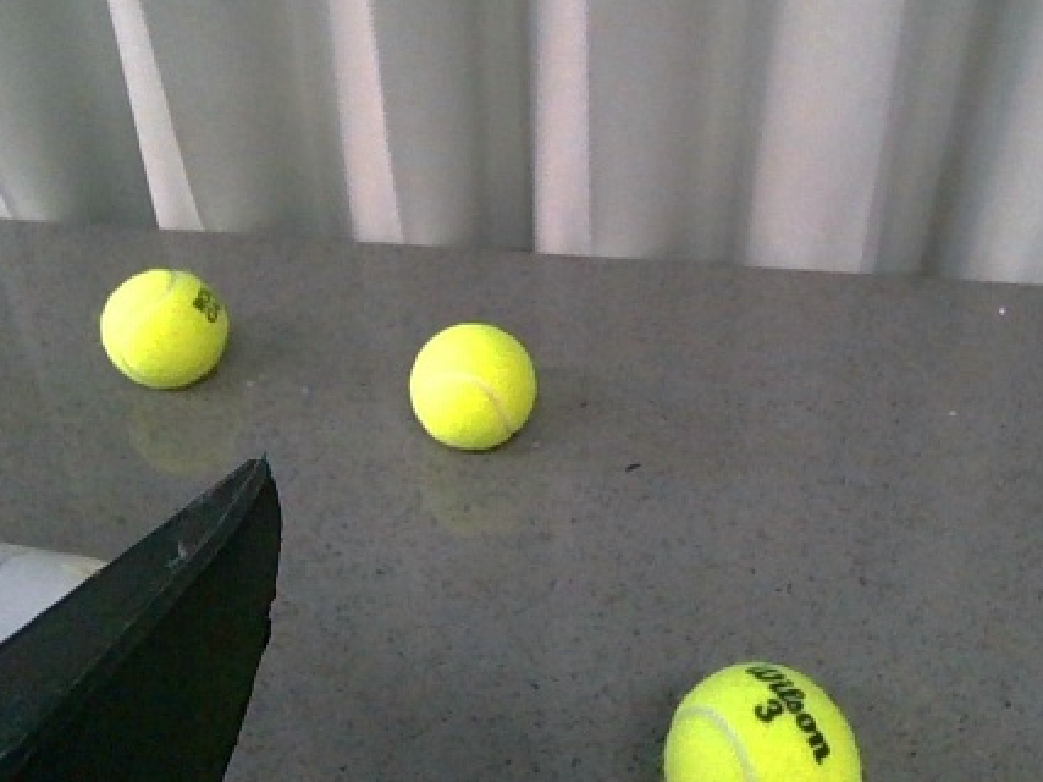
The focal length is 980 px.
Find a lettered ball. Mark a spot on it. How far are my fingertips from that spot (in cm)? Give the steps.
Where the fingertips would meet: pixel (666, 494), depth ≈ 10.0 cm
Lettered ball: pixel (760, 753), depth ≈ 30.8 cm
Forward = object depth - fingertip depth = 30.8 - 10.0 = 20.8 cm
Right of the fingertips ≈ 4.7 cm
Down from the fingertips ≈ 13.0 cm
Straight-line distance = sqrt(forward^2 + right^2 + down^2) = sqrt(20.8^2 + 4.7^2 + 13.0^2) = 25.0 cm
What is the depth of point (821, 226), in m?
0.708
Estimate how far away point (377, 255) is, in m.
0.723
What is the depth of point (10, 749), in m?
0.062
